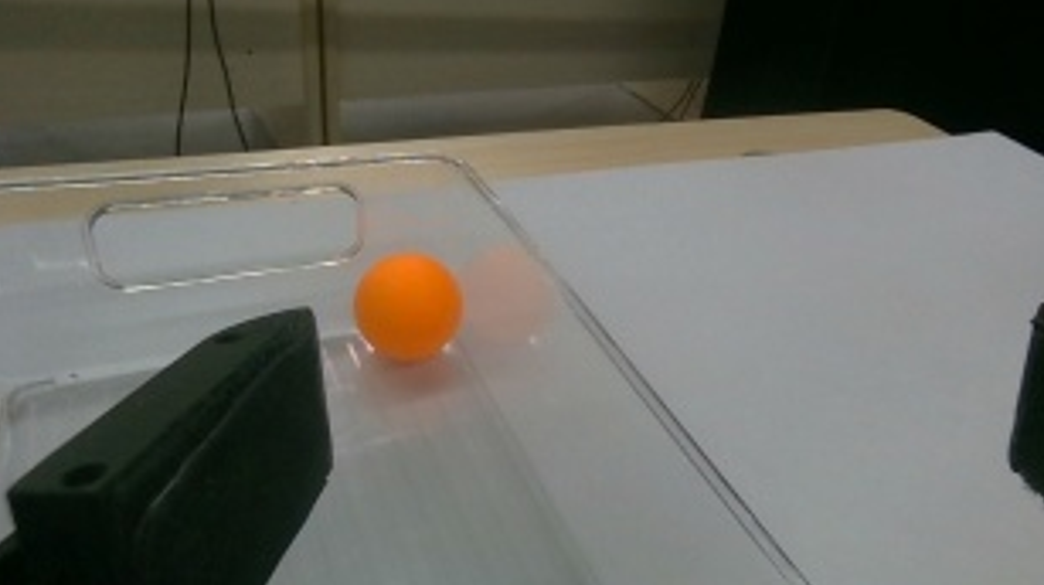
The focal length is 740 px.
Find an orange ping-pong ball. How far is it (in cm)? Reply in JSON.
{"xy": [406, 294], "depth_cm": 26.9}
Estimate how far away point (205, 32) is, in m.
1.306
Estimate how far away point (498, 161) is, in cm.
49.8
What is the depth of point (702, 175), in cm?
48.5
